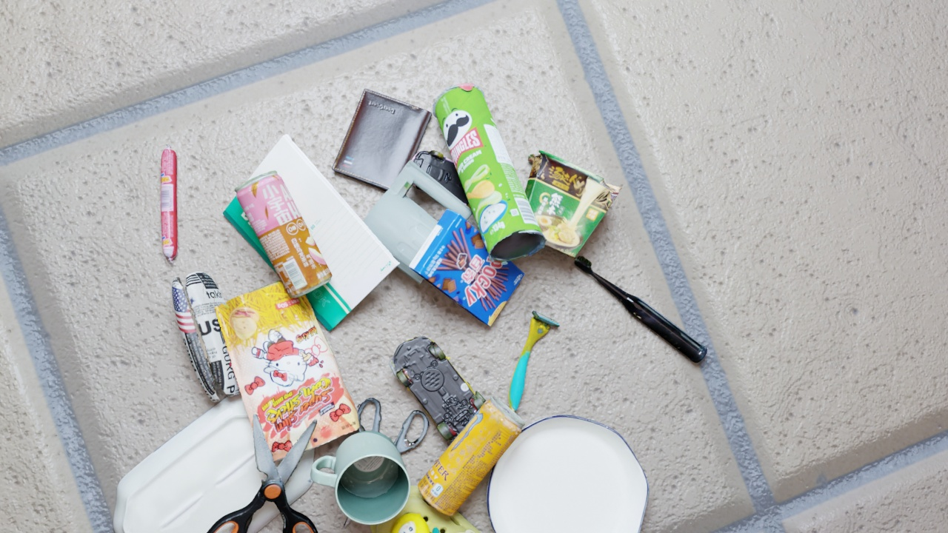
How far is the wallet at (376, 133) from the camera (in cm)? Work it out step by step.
Edge pixels: (399, 100), (365, 183)
Real size parallel to the image plane ≈ 11.8 cm
Apparent size = sqrt((399 - 365)^2 + (183 - 100)^2) = 90 px
Focal length ≈ 680 px
Distance = focal length * real size / apparent size = 680 * 11.8 / 90 = 89.2 cm
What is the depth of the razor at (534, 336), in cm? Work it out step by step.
Edge pixels: (551, 318), (509, 404)
Real size parallel to the image plane ≈ 12.5 cm
Apparent size = sqrt((551 - 509)^2 + (404 - 318)^2) = 96 px
Distance = focal length * real size / apparent size = 680 * 12.5 / 96 = 88.5 cm
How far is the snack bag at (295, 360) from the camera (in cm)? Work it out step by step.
Edge pixels: (250, 292), (317, 447)
Real size parallel to the image plane ≈ 20.9 cm
Apparent size = sqrt((317 - 250)^2 + (447 - 292)^2) = 169 px
Distance = focal length * real size / apparent size = 680 * 20.9 / 169 = 84.1 cm
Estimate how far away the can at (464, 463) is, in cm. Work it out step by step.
Edge pixels: (510, 407), (431, 505)
Real size parallel to the image plane ≈ 15.5 cm
Apparent size = sqrt((510 - 431)^2 + (505 - 407)^2) = 126 px
Distance = focal length * real size / apparent size = 680 * 15.5 / 126 = 83.7 cm
